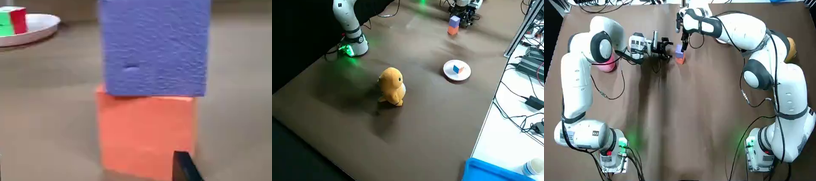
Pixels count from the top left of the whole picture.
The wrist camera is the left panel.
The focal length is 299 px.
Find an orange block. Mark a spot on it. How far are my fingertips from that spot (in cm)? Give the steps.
Where the fingertips would meet: pixel (88, 155), depth ≈ 15.6 cm
Orange block: pixel (145, 131), depth ≈ 19.0 cm
Ahead = object depth − fingertip depth = 19.0 − 15.6 = 3.4 cm
Right of the fingertips ≈ 3.5 cm
Down from the fingertips ≈ -0.4 cm
Distance = √(ahead² + right² + down²) = √(3.4² + 3.5² + (-0.4)²) = 4.9 cm
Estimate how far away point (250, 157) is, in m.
0.214
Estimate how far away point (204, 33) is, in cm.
16.2
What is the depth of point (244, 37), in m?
0.484
